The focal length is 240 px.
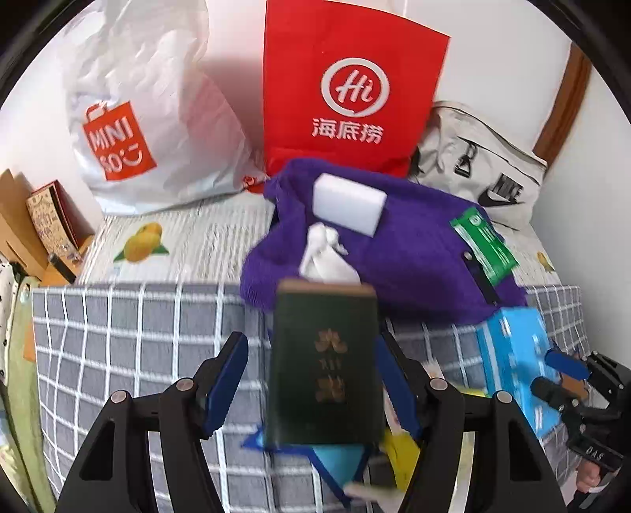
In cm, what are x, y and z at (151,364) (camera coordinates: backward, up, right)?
(-18.1, -8.5, -15.1)

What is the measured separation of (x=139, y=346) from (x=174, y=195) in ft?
0.602

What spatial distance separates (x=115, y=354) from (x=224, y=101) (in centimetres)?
31.5

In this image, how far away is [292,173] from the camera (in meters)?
0.305

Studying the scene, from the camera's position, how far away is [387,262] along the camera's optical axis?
0.274 metres

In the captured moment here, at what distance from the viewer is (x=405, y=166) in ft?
1.110

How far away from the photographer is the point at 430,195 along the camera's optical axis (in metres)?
0.335

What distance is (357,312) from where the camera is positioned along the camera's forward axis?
0.174 m

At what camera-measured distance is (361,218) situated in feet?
0.900

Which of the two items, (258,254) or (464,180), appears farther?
(464,180)

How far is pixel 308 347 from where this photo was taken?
0.156 m

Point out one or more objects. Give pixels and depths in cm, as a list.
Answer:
- dark box (323, 367): 14.9 cm
- white sponge (349, 205): 26.9 cm
- purple towel (414, 253): 29.1 cm

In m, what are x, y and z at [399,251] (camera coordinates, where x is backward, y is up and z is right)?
(-0.288, 0.028, 0.110)

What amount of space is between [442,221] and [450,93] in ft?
0.931

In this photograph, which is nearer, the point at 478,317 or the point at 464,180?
the point at 478,317

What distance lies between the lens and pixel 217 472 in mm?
141

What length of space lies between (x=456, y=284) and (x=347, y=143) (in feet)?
0.786

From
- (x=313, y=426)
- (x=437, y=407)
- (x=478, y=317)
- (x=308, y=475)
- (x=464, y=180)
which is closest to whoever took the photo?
(x=437, y=407)
